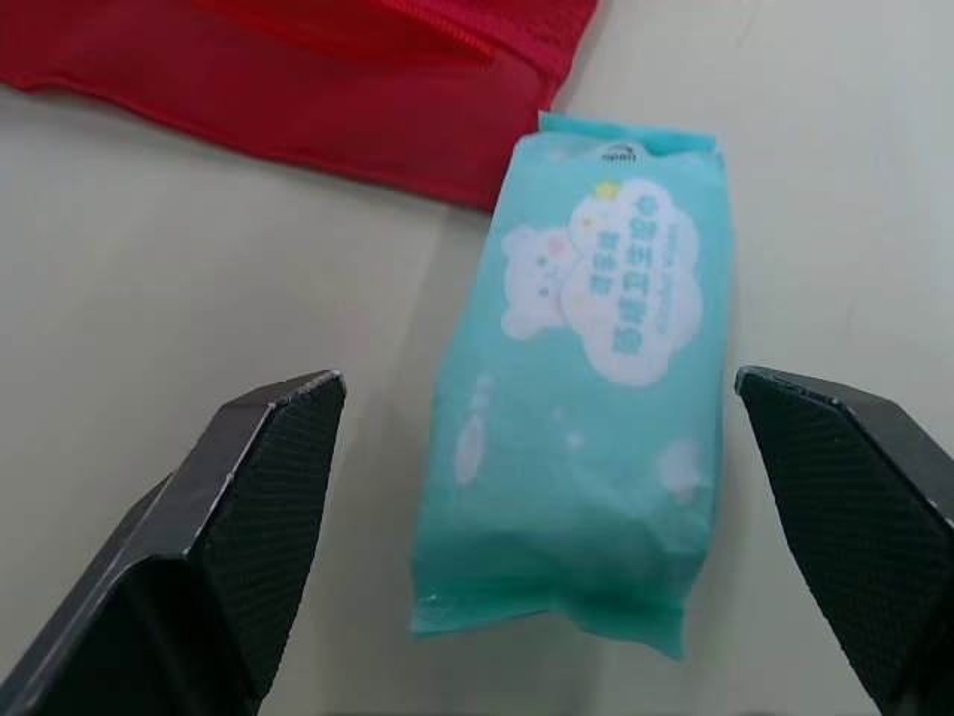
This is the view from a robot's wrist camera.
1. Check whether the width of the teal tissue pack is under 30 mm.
nope
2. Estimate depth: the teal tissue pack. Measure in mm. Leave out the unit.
95
